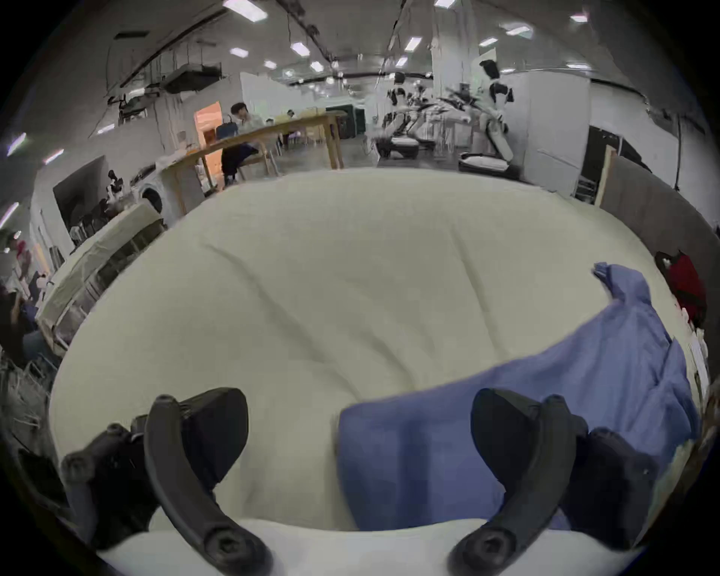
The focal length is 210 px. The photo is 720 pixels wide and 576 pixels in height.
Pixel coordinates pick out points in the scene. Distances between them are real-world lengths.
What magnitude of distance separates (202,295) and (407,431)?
34.1 cm

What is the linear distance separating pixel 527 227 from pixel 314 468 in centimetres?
60.6

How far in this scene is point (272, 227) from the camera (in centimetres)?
44.3

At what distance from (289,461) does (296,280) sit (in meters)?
0.226

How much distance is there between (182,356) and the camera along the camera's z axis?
200mm

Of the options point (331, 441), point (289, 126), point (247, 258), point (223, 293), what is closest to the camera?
point (331, 441)

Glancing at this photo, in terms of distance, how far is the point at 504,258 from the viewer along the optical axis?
313 mm

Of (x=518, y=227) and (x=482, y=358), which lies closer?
(x=482, y=358)

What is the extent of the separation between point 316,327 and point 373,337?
0.064m

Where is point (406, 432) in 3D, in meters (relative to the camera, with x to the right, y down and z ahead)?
(0.037, 0.115, 0.143)

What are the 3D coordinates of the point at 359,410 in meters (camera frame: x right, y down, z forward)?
(-0.001, 0.103, 0.162)

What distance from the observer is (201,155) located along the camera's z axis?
119.8 cm

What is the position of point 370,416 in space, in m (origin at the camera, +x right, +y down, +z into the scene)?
(0.008, 0.106, 0.157)

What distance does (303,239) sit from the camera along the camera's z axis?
0.383 meters

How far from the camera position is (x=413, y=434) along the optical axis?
142 mm

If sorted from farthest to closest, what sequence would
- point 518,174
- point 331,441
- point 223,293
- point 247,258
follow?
1. point 518,174
2. point 247,258
3. point 223,293
4. point 331,441

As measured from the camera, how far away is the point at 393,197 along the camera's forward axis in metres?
0.531

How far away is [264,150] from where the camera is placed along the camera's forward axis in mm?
2151

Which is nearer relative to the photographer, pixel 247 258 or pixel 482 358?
pixel 482 358

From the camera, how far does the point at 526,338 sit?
198mm

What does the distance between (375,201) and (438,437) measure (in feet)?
1.664

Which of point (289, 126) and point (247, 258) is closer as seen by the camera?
point (247, 258)

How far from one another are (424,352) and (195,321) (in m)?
0.302
